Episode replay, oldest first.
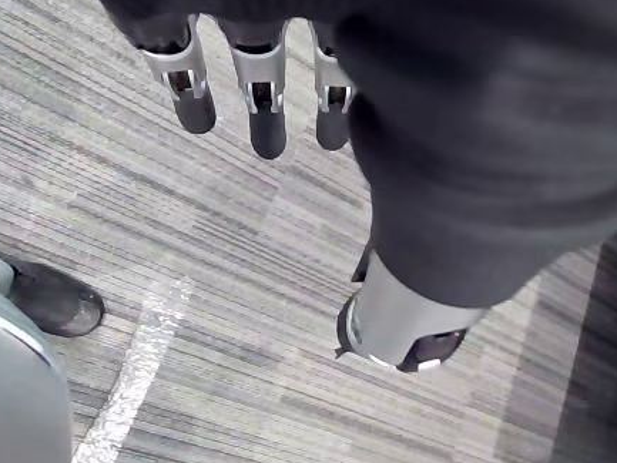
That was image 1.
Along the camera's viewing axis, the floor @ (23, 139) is 21 in out.
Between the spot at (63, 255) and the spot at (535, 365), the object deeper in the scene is the spot at (535, 365).
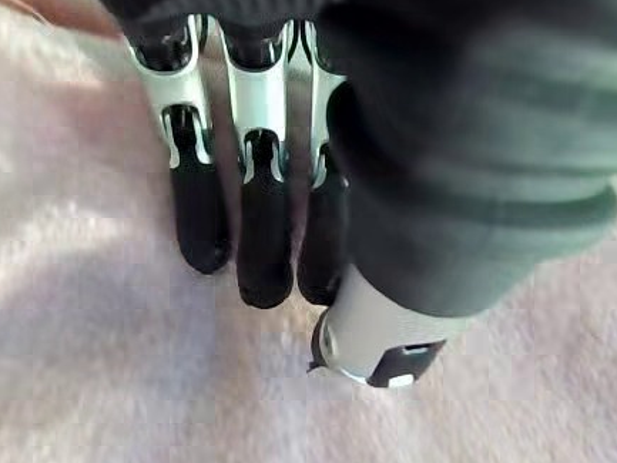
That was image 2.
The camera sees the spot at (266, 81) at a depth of 5 in.
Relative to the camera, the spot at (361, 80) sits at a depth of 3 in.
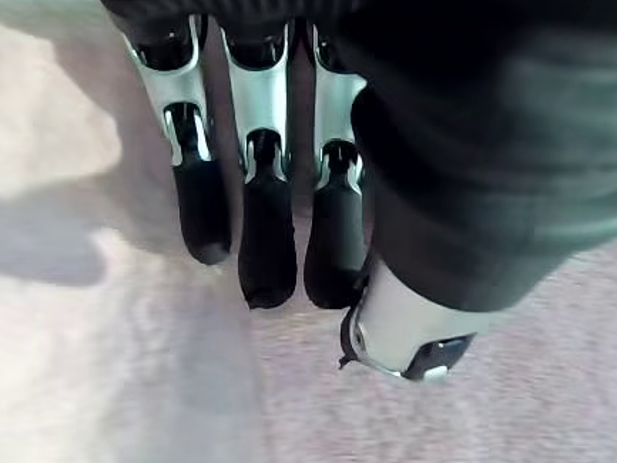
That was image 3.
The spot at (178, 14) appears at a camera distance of 4 in.
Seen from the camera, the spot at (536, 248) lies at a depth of 3 in.
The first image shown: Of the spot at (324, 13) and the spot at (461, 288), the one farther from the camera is the spot at (461, 288).
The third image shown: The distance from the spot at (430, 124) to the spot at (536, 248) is 1 in.
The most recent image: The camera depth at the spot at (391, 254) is 3 in.
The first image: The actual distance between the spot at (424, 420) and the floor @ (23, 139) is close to 29 in.
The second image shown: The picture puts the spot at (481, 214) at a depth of 3 in.
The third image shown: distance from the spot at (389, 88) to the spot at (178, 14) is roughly 2 in
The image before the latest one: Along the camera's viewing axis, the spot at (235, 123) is 6 in out.
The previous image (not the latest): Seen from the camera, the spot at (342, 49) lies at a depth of 3 in.
